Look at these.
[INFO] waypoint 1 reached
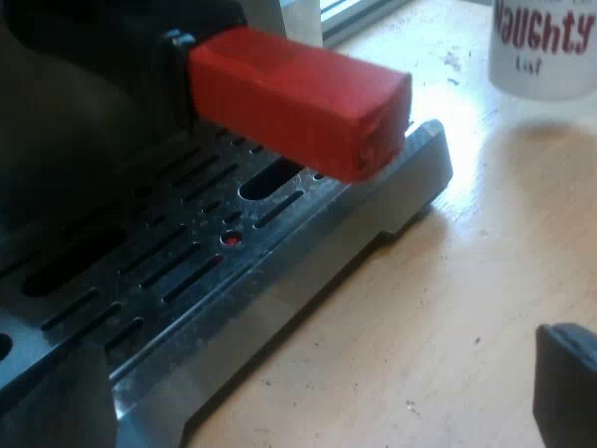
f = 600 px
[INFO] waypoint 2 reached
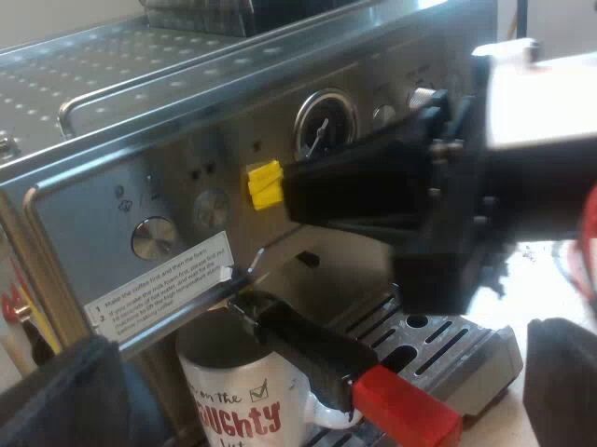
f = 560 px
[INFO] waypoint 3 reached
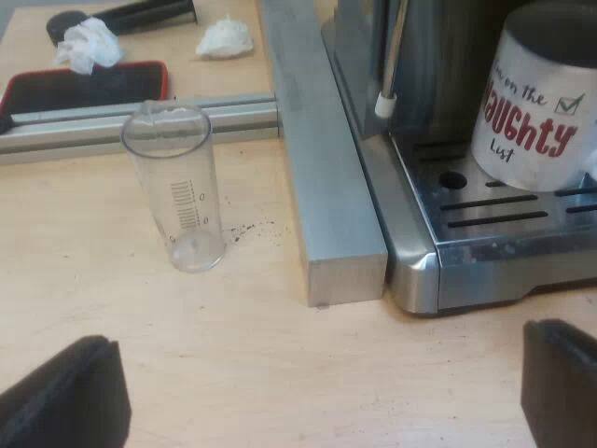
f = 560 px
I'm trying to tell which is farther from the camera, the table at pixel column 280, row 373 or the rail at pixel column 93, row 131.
The rail.
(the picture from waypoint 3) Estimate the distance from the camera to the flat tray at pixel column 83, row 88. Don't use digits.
Fifty-two centimetres.
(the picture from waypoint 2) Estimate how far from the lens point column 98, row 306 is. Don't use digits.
Twenty-three centimetres.
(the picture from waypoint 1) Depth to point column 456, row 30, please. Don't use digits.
Fifty-nine centimetres.
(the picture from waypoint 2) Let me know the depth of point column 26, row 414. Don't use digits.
Nine centimetres.
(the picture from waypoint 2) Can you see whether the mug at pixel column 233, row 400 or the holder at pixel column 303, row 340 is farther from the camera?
The mug.
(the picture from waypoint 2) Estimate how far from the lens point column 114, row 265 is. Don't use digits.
Twenty-three centimetres.
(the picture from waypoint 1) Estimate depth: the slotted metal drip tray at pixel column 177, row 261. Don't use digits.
Twenty-nine centimetres.
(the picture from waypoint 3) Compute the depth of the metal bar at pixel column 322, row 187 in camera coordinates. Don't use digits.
Thirty-nine centimetres.
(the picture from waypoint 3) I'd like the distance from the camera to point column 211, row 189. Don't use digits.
Thirty-five centimetres.
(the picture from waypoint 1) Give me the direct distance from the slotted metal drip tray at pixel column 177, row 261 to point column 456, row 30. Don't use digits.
Forty-two centimetres.
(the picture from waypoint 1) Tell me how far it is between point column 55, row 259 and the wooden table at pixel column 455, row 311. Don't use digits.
Twenty centimetres.
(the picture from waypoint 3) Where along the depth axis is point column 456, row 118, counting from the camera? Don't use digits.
Forty-one centimetres.
